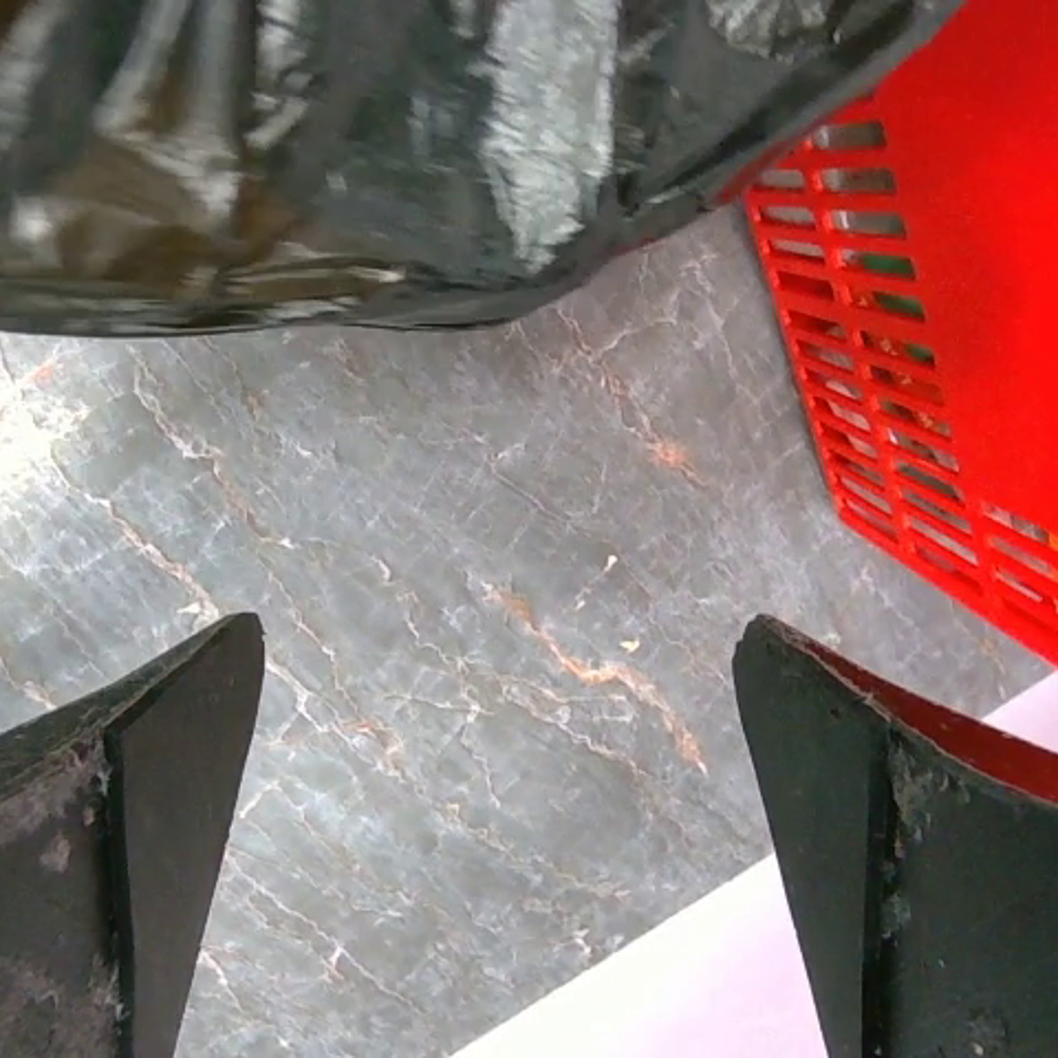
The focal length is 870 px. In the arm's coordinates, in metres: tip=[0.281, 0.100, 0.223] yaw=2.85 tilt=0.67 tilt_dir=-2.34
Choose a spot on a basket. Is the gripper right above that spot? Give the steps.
Basket: pixel (988, 243)
Going straight down, the gripper lands at: (309, 426)
Offset right in the picture ≈ 0.174 m
Offset up in the picture ≈ 0.067 m
Picture right, in the arm's axes = (cos(yaw), sin(yaw)) = (cos(2.85), sin(2.85)) = (-0.958, 0.287)
Picture up, in the arm's axes = (-sin(yaw), cos(yaw)) = (-0.287, -0.958)
Move = offset right * picture right + offset up * picture up = 0.174 * (-0.958, 0.287) + 0.067 * (-0.287, -0.958) = (-0.186, -0.014) m
New position = tip + move = (0.281, 0.100) + (-0.186, -0.014) = (0.095, 0.086) m
Distance to move = sqrt((-0.186)^2 + (-0.014)^2) = 0.187 m
Lined up (within 0.02 m)? 0.187 >= 0.02, so no
